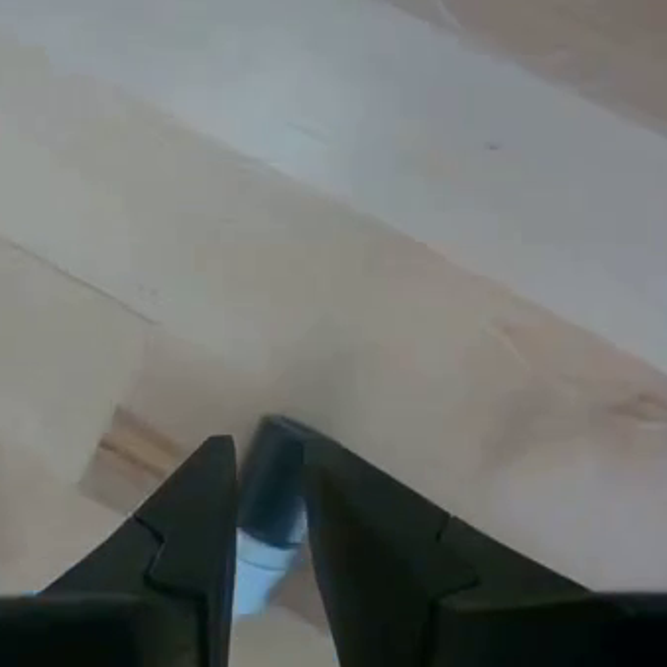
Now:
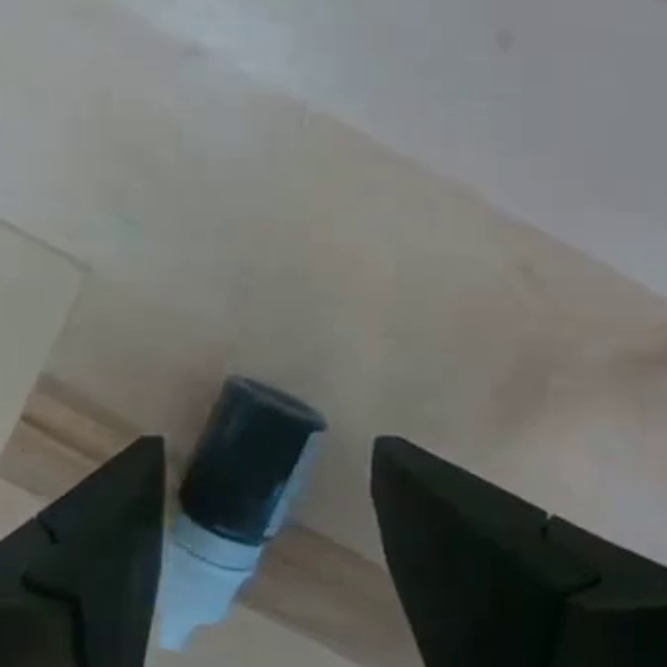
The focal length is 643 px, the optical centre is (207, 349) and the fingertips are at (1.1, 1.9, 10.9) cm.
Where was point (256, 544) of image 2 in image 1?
[287, 548]
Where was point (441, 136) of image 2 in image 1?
[445, 226]
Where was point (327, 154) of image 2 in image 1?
[352, 240]
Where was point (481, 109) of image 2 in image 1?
[478, 204]
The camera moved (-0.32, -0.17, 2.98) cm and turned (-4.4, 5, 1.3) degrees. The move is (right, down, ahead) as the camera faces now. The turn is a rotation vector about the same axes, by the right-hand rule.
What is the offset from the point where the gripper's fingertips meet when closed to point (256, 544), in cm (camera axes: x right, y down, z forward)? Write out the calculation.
Same point in image 1: (287, 548)
Lens distortion: small
With the camera's turn undone = (287, 548) rotated by (4.4, -5, -1.3) degrees = (233, 493)
Shift in y = 493 - 544 = -51 px
Pixels from centre = 493 - 349 = 144 px
Depth = (focal length × move down - pixels from centre × move ahead) / shift = (643 × (-0.17) - 144 × 2.98) / (-51) = (-109.31 - 429.12) / (-51) = -538.43 / (-51) = 10.6 cm
Right of the camera = (x - centre x) × depth / focal length = (256 - 207) × 10.6 / 643 = 0.8 cm
Down from the camera = (y - centre y) × depth / focal length = (544 - 349) × 10.6 / 643 = 3.2 cm
From the fingertips = (right, down, depth) - fingertips = (0.8, 3.2, 10.6) - (1.1, 1.9, 10.9) = (-0.3, 1.3, -0.3) cm
Between the fingers? maybe
